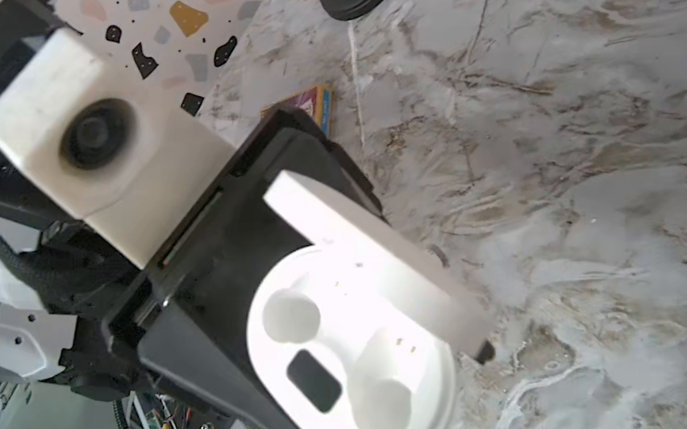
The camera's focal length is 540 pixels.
The distance between the lens and the spot at pixel (608, 366) is 34.0 cm.
Relative to the camera, the spot at pixel (451, 39) sits at a depth of 48.9 cm.
Of the spot at pixel (302, 331) and the spot at pixel (104, 389), the one in front from the camera's view is the spot at pixel (302, 331).
In this image, the depth of the spot at pixel (376, 83) is roughly 53.1 cm.
In camera coordinates, the spot at pixel (277, 150) has a depth of 17.8 cm.
